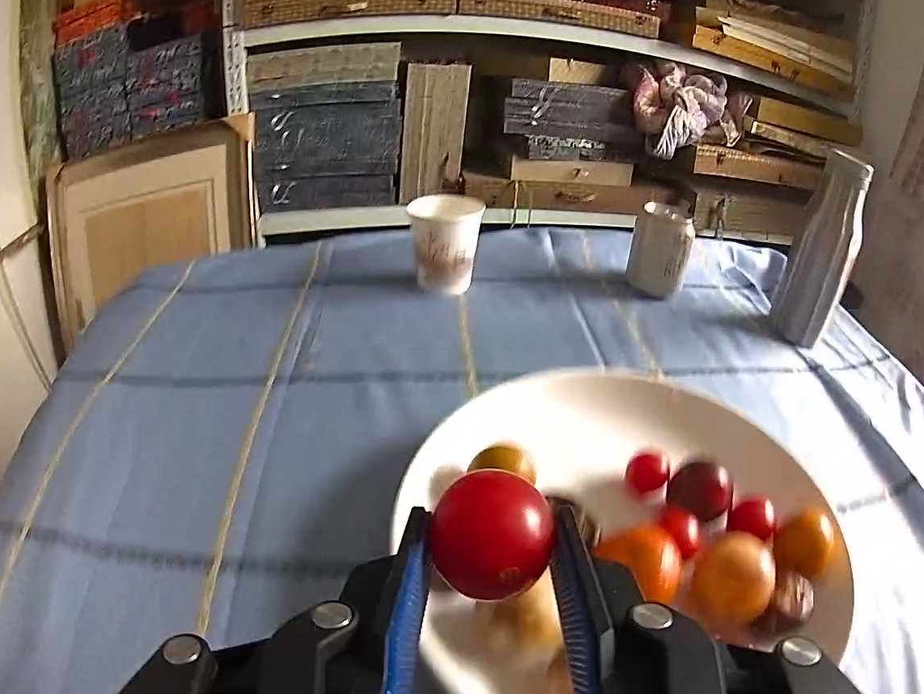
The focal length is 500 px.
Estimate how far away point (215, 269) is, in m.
0.497
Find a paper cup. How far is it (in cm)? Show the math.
Location: (445, 244)
Edge pixels: (412, 239), (476, 247)
Size in the image = sqrt((476 - 412)^2 + (247 - 239)^2) = 64 px
Physical size: about 6.1 cm
Depth = focal length * physical size / size in the image = 500 * 6.1 / 64 = 47.7 cm
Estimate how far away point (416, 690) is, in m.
0.199
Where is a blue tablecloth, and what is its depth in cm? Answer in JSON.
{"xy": [214, 434], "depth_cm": 31.1}
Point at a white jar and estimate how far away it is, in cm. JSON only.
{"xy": [659, 248], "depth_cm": 47.1}
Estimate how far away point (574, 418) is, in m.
0.322
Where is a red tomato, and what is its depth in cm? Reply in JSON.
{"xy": [493, 535], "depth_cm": 10.4}
